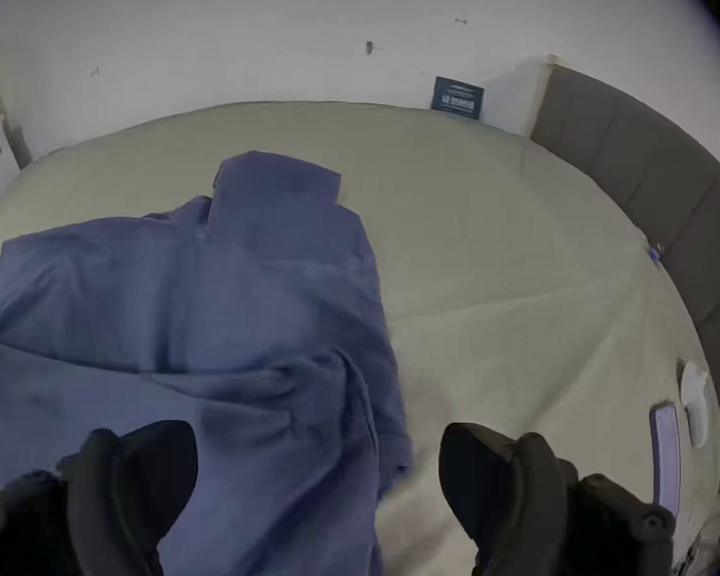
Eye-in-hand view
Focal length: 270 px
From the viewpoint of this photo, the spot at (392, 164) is 37cm away.
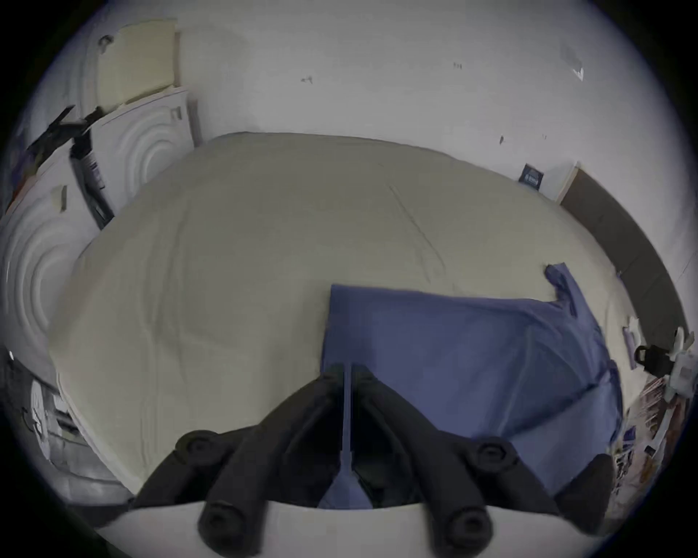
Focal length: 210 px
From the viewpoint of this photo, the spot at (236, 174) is 43cm away.
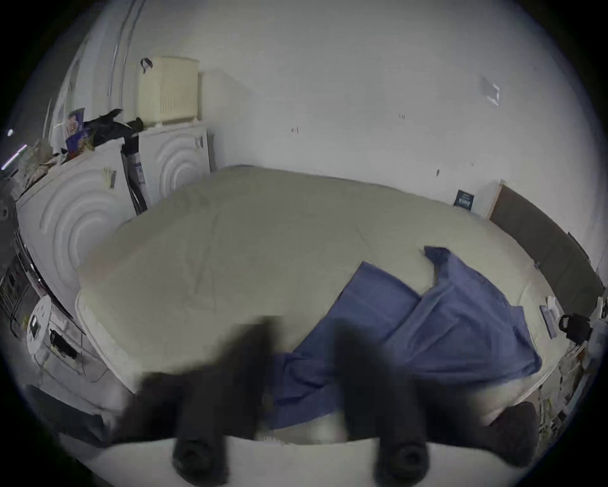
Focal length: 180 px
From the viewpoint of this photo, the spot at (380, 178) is 104cm away.
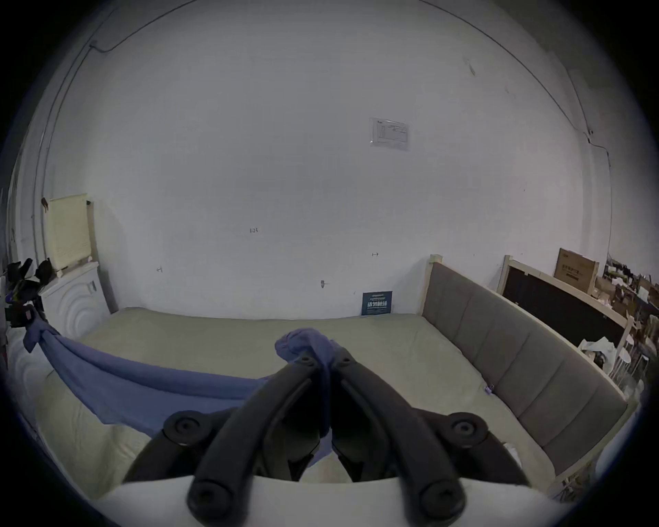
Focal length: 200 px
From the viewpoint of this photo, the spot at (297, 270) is 96cm away.
